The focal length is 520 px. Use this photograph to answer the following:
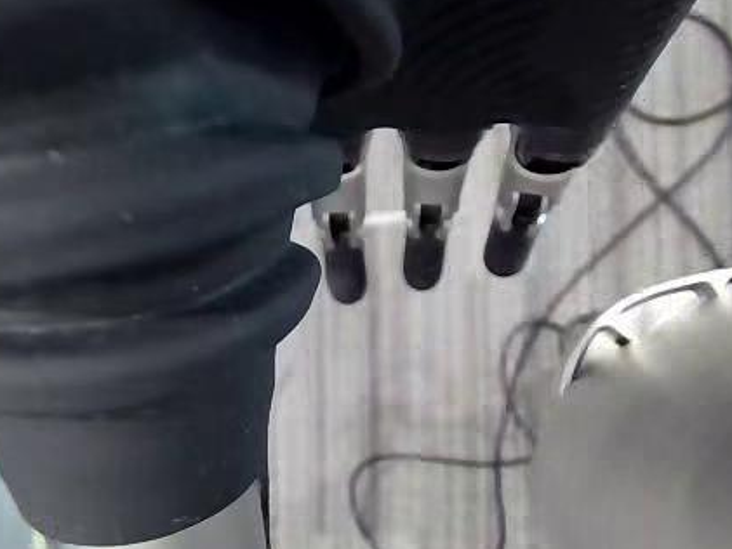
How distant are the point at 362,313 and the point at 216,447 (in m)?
0.602

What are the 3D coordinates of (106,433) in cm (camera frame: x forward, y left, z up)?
(5.7, 2.8, -1.7)

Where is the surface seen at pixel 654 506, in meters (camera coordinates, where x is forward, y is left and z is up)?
(0.159, -0.095, -0.076)

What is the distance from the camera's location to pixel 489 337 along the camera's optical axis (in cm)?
60.0

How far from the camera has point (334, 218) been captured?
0.162 meters

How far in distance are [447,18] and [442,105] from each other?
0.025 m

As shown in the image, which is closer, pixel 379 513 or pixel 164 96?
pixel 164 96

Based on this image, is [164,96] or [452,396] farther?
[452,396]

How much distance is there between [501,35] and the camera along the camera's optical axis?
0.271ft

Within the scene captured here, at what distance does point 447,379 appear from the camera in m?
0.611

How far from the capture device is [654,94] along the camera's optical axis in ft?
1.867

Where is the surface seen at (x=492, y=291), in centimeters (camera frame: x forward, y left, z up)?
(60.6, -14.8, -1.9)

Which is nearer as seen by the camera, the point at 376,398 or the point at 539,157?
the point at 539,157

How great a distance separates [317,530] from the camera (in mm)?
646

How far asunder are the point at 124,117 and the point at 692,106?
2.105ft

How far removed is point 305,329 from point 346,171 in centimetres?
56.4

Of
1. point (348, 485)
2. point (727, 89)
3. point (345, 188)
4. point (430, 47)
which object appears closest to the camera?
point (430, 47)

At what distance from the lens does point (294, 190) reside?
0.064 m

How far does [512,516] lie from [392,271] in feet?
1.058

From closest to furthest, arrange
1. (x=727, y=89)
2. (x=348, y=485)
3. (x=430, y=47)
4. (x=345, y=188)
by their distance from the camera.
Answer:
1. (x=430, y=47)
2. (x=345, y=188)
3. (x=727, y=89)
4. (x=348, y=485)

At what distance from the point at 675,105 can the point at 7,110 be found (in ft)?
2.122

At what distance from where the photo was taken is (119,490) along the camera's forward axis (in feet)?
0.197

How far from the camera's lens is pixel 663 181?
55.3 centimetres
